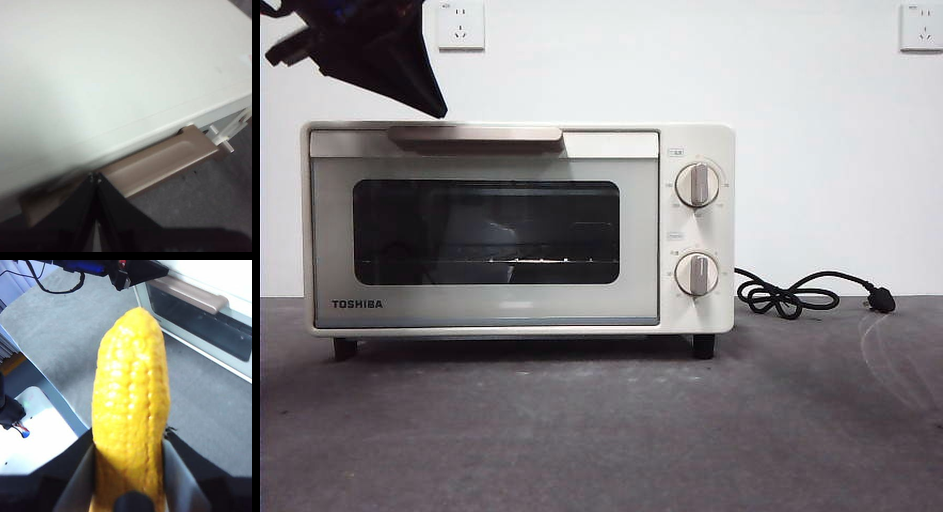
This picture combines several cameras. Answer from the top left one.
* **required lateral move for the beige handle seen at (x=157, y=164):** right
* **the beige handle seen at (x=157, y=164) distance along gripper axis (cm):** 4
